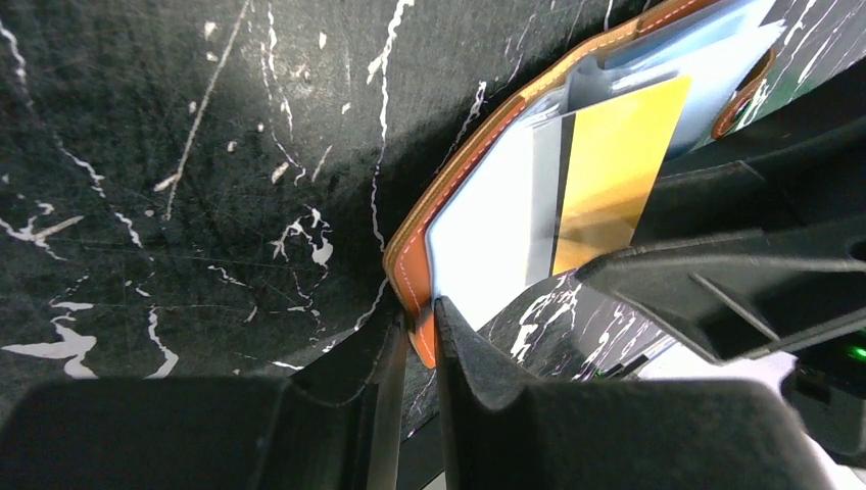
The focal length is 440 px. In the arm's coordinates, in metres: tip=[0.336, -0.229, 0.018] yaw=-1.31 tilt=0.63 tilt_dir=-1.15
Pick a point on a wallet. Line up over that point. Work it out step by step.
Wallet: pixel (530, 204)
Spot straight below the gripper: (418, 301)
Gap right in the picture ~ 0.040 m
Gap up in the picture ~ 0.027 m
Picture right, in the arm's axes = (cos(yaw), sin(yaw)) = (cos(-1.31), sin(-1.31)) = (0.258, -0.966)
Picture up, in the arm's axes = (-sin(yaw), cos(yaw)) = (0.966, 0.258)
Move = gap right * picture right + gap up * picture up = 0.040 * (0.258, -0.966) + 0.027 * (0.966, 0.258) = (0.036, -0.032) m
New position = tip + move = (0.336, -0.229) + (0.036, -0.032) = (0.372, -0.261) m
Distance to move = sqrt(0.036**2 + (-0.032)**2) = 0.048 m
Lined up before moving (within 0.02 m)? 0.048 >= 0.02, so no
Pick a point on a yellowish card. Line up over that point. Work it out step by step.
Yellowish card: pixel (623, 127)
Spot straight below the gripper: (418, 301)
Gap right in the picture ~ 0.063 m
Gap up in the picture ~ 0.053 m
Picture right, in the arm's axes = (cos(yaw), sin(yaw)) = (cos(-1.31), sin(-1.31)) = (0.258, -0.966)
Picture up, in the arm's axes = (-sin(yaw), cos(yaw)) = (0.966, 0.258)
Move = gap right * picture right + gap up * picture up = 0.063 * (0.258, -0.966) + 0.053 * (0.966, 0.258) = (0.067, -0.047) m
New position = tip + move = (0.336, -0.229) + (0.067, -0.047) = (0.403, -0.276) m
Distance to move = sqrt(0.067**2 + (-0.047)**2) = 0.082 m
Lined up before moving (within 0.02 m)? 0.082 >= 0.02, so no
